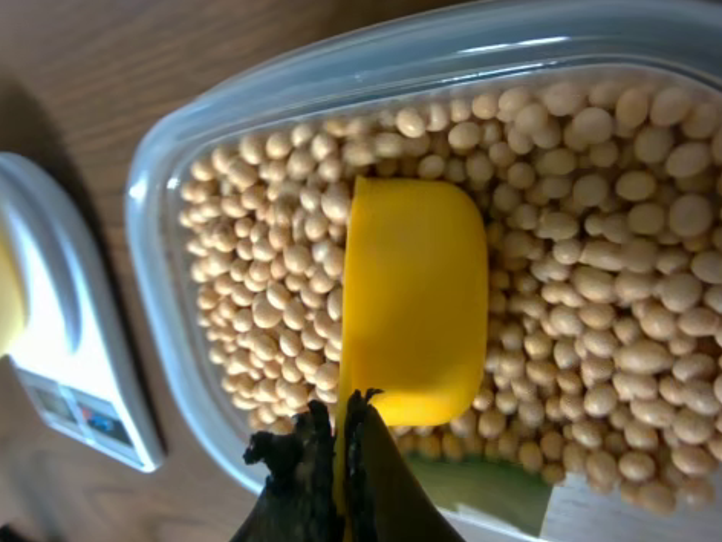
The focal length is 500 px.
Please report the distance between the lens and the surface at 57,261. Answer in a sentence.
In this image, the depth of the surface at 57,261 is roughly 267mm.

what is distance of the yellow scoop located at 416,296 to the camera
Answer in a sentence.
The camera sees the yellow scoop located at 416,296 at a depth of 111mm.

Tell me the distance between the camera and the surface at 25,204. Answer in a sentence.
The distance between the camera and the surface at 25,204 comes out to 265mm.

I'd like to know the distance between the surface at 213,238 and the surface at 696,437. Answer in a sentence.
The distance from the surface at 213,238 to the surface at 696,437 is 127mm.

